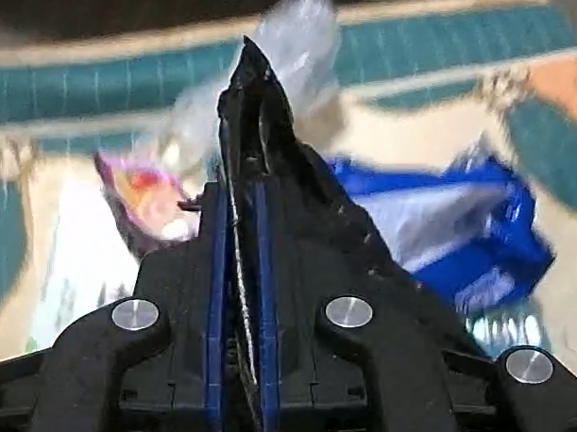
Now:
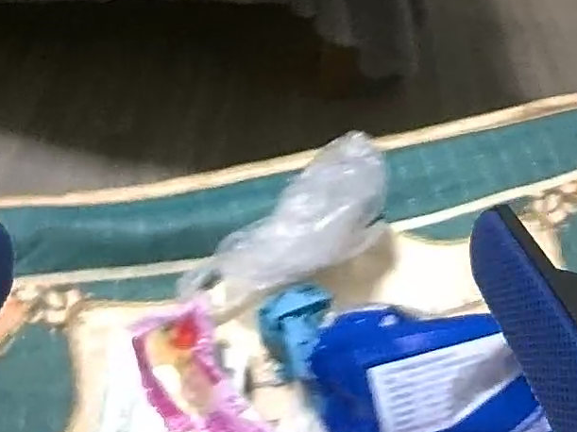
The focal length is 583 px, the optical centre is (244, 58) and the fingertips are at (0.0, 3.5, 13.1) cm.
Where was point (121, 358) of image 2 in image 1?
[75, 211]
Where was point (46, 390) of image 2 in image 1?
out of view
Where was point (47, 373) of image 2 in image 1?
out of view
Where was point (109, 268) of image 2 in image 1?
[62, 121]
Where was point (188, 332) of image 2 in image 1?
[146, 181]
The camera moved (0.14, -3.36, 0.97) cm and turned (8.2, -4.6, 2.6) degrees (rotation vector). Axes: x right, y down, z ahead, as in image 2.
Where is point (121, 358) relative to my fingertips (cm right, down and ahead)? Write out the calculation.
In image 1: (75, 211)
Lens distortion: too large to triangulate
Estimated depth ≈ 26.6 cm
Right of the camera ≈ -6.3 cm
Down from the camera ≈ 15.4 cm
Offset = (right, down, depth) − fingertips = (-6.3, 15.4, 26.6) − (0.0, 3.5, 13.1) = (-6.3, 11.9, 13.5) cm
Between the fingers? no
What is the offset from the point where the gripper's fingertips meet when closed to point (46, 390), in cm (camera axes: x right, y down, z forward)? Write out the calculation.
In image 1: out of view, so can't triangulate
Estimated depth ≈ 26.6 cm
Right of the camera ≈ -10.7 cm
Down from the camera ≈ 18.0 cm
Offset = (right, down, depth) − fingertips = (-10.7, 18.0, 26.6) − (0.0, 3.5, 13.1) = (-10.7, 14.5, 13.5) cm
Between the fingers? no
